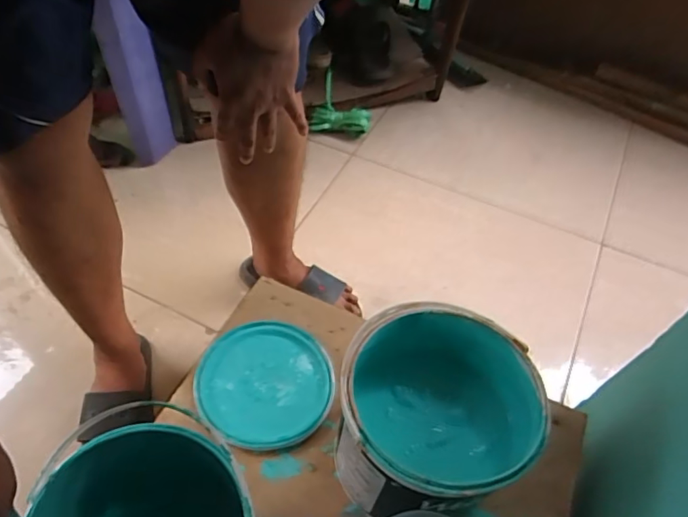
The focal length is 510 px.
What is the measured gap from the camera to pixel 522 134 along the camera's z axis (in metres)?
1.32

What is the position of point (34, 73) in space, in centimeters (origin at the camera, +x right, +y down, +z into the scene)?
(-28.4, -16.9, 45.8)

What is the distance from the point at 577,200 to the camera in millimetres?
1201

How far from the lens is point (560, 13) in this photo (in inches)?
55.38

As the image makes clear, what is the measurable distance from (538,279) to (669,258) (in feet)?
0.83

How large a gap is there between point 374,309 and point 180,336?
0.36 meters

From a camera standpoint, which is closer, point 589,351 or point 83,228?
point 83,228

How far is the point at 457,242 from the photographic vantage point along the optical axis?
1.11 meters

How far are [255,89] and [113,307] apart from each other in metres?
0.38

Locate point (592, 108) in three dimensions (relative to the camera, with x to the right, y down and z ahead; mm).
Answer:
(595, -358, 1348)

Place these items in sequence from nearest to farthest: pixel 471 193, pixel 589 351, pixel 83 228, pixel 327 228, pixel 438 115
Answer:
pixel 83 228, pixel 589 351, pixel 327 228, pixel 471 193, pixel 438 115

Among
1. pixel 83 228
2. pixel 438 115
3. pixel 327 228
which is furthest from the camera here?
pixel 438 115

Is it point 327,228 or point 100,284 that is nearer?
point 100,284

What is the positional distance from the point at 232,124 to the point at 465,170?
80.2cm

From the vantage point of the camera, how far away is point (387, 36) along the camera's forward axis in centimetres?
133.5

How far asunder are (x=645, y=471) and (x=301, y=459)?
36.6 cm

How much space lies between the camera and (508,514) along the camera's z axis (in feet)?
1.88

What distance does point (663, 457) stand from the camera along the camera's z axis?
54.1 centimetres

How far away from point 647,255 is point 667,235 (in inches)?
2.96

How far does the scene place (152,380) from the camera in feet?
2.72

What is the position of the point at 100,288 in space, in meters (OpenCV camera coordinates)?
(-0.334, 0.041, 0.670)

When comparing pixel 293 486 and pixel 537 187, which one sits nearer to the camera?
pixel 293 486

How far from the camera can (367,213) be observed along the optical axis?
113.8cm
